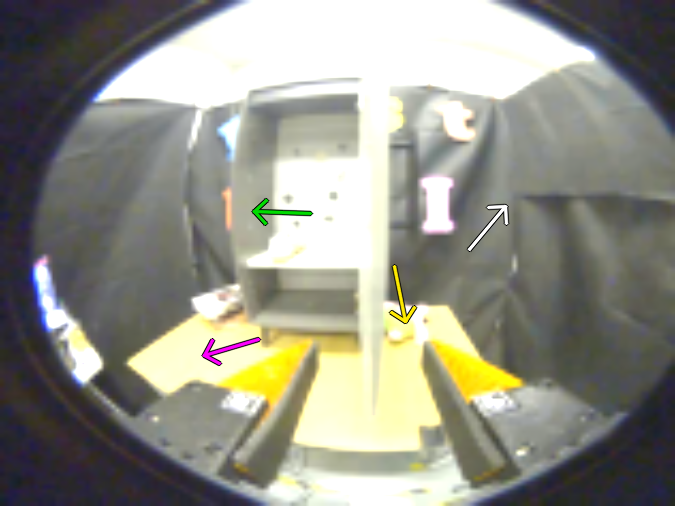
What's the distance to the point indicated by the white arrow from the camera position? 36.7 inches
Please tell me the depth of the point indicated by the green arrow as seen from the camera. 27.4 inches
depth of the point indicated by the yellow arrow 27.6 inches
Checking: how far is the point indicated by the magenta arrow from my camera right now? 23.8 inches
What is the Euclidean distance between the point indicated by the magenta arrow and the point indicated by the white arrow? 59.4 inches
